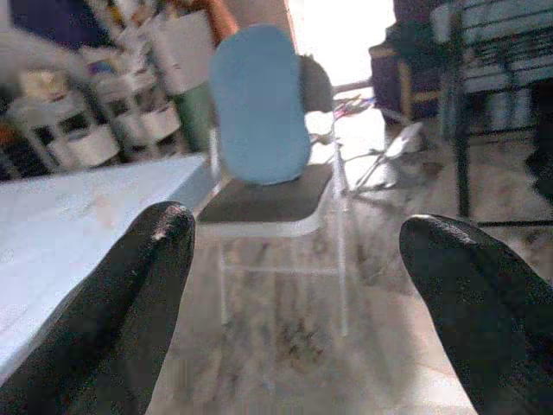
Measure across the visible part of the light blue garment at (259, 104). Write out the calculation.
Real size ≈ 25.1 cm
Opposite edges: (217, 111), (299, 99)
Apparent size = √((299 - 217)² + (111 - 99)²) = 83 px
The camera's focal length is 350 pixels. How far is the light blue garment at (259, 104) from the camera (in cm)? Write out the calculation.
Distance = focal length · real size / apparent size = 350 · 25.1 / 83 = 105.8 cm
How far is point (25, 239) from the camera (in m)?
0.409
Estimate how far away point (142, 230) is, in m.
0.080
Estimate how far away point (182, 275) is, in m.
0.091
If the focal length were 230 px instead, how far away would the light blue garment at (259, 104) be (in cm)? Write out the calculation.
Distance = focal length · real size / apparent size = 230 · 25.1 / 83 = 69.6 cm
